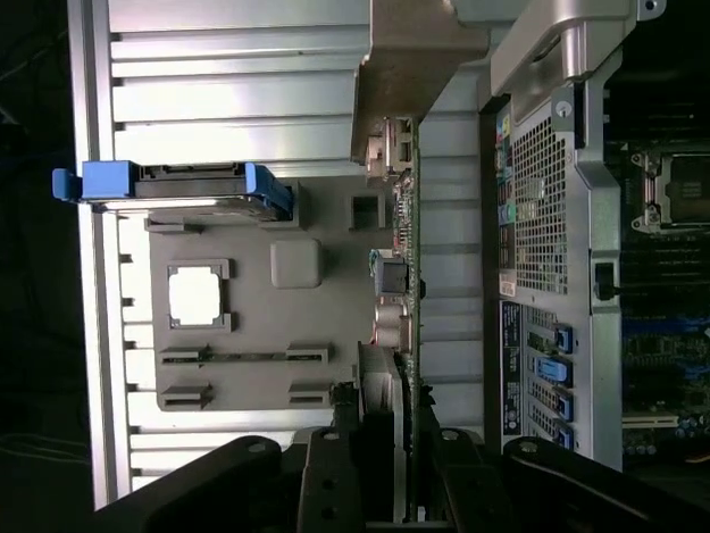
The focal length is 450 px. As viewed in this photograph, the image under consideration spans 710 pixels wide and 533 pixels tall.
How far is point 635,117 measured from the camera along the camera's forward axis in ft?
1.238

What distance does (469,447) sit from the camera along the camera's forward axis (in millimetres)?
104

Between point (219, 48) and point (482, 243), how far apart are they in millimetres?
294

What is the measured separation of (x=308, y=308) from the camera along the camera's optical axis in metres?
0.403

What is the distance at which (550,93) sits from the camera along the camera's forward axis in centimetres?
27.6

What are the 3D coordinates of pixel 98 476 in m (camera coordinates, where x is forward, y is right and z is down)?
(0.413, -0.241, 0.198)

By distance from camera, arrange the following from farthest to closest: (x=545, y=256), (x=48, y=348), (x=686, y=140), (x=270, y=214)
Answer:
(x=48, y=348) > (x=686, y=140) > (x=270, y=214) > (x=545, y=256)

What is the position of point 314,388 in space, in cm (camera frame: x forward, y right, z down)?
(39.0, -3.6, 10.6)

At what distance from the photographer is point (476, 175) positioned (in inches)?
15.80

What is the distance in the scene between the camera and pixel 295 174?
40.7 centimetres

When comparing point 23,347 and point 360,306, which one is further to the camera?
point 23,347

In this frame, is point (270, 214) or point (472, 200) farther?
point (472, 200)

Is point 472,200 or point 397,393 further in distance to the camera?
point 472,200

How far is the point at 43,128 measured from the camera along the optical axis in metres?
1.239

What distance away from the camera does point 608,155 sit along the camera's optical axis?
1.254 feet

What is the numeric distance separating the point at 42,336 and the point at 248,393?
3.800 feet

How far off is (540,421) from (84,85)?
1.577 ft

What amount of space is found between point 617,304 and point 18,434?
1.589m

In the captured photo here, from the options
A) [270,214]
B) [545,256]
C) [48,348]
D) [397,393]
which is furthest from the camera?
[48,348]

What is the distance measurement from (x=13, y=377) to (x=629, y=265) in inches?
60.39

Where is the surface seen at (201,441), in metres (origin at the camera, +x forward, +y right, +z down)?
(0.415, -0.144, 0.164)

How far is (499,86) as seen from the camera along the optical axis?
1.091 ft

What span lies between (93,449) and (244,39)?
40.5cm
